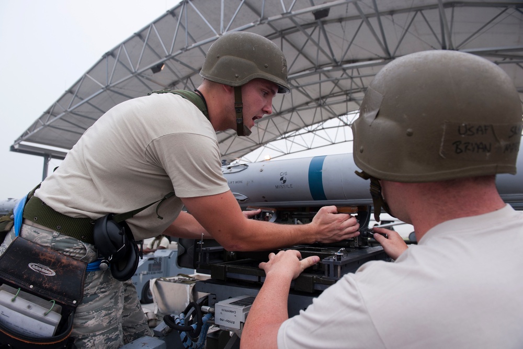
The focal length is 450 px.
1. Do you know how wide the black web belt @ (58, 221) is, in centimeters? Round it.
5
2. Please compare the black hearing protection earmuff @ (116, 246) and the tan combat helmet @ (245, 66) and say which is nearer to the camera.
black hearing protection earmuff
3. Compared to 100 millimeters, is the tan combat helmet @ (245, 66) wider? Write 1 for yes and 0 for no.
1
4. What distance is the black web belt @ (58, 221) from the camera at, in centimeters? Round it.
130
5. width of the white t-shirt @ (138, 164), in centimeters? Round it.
54
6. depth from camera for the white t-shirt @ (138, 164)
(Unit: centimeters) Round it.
132
